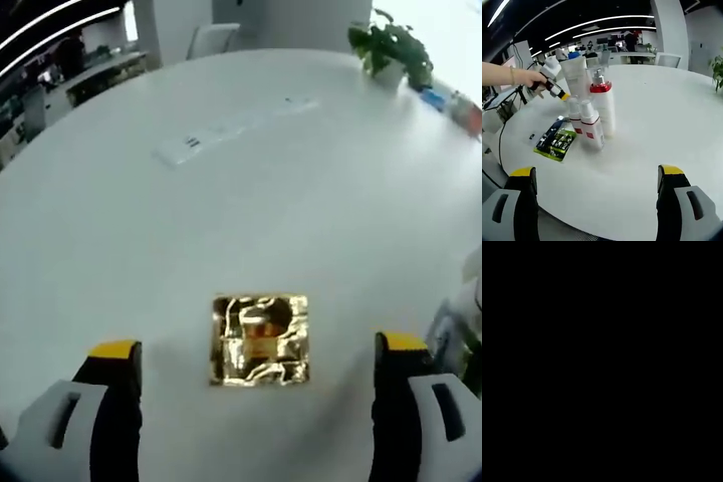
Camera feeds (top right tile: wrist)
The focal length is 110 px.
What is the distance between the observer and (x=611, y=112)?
0.224m

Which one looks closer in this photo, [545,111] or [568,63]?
[568,63]

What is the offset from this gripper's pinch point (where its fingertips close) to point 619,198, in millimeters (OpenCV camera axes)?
(27, 77, 17)

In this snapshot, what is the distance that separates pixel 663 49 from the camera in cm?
179.7

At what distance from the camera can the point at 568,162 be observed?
0.218 metres

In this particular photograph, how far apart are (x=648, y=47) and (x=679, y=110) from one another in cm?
387.8

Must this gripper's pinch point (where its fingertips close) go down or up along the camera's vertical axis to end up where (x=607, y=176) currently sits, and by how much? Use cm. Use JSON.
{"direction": "down", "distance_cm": 5.1}

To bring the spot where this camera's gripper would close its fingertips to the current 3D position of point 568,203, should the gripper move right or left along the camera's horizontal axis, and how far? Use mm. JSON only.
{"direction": "left", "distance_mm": 64}

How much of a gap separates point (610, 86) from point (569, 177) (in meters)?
0.202

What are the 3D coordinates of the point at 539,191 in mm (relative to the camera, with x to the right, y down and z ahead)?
(-134, 153, 160)

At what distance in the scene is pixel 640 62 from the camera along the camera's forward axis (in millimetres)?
2824

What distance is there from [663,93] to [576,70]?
37.5 centimetres

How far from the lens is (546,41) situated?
3689 millimetres

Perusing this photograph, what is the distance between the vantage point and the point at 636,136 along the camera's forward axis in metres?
0.251

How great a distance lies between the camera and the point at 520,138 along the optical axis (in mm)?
308

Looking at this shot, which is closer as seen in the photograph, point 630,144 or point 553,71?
point 630,144

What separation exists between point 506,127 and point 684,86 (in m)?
1.001

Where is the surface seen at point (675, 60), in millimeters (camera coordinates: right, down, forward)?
(875, -700, 879)

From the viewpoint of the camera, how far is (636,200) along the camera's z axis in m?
0.136

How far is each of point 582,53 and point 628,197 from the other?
3.183 m

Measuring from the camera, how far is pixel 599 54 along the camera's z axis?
2282 millimetres

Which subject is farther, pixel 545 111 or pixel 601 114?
pixel 545 111

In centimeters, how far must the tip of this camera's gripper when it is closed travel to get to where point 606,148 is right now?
11.0

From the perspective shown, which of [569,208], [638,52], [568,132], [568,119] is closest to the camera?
[569,208]

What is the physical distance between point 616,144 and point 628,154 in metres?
0.037

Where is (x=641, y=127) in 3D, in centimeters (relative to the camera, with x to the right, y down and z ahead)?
(10.5, 1.8, 27.1)

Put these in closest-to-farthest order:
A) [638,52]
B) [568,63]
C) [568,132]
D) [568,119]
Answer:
[568,63]
[568,132]
[568,119]
[638,52]
